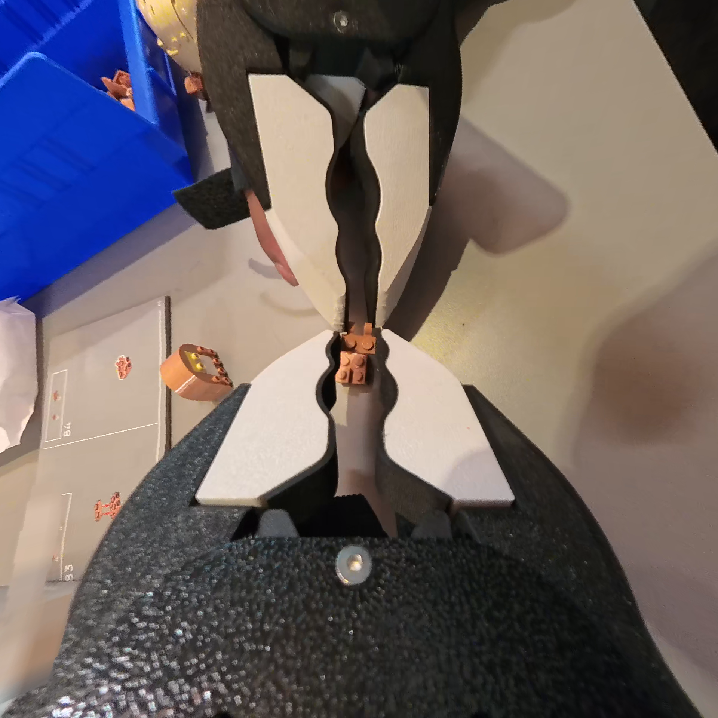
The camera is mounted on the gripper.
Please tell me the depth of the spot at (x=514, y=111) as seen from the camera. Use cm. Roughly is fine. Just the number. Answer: 17
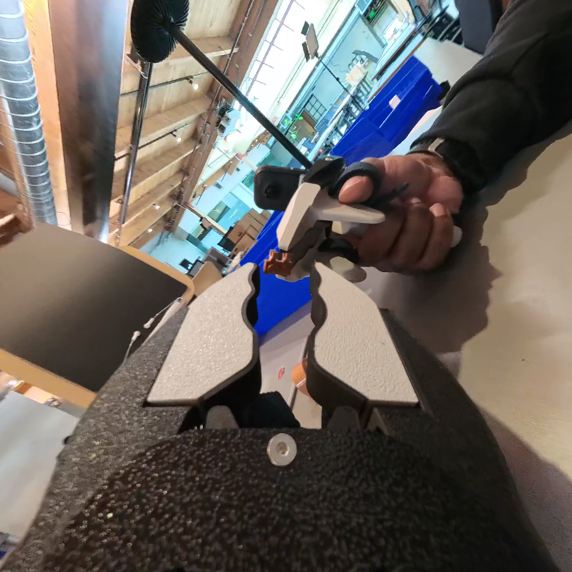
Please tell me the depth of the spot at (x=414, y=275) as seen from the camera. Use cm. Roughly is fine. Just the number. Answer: 23
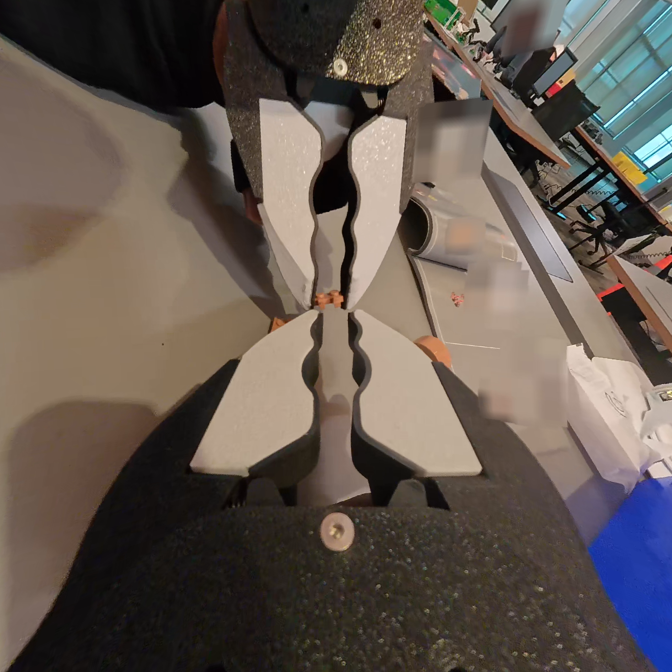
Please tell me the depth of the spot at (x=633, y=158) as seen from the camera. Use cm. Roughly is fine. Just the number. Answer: 489
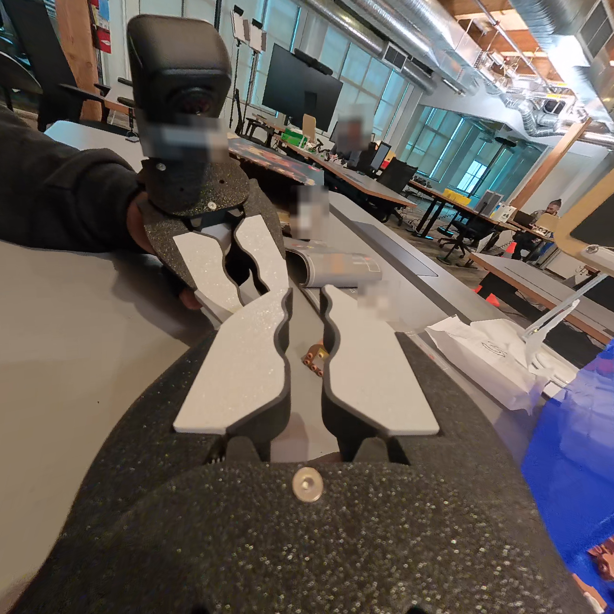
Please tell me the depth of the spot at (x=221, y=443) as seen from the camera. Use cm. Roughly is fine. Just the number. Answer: 6
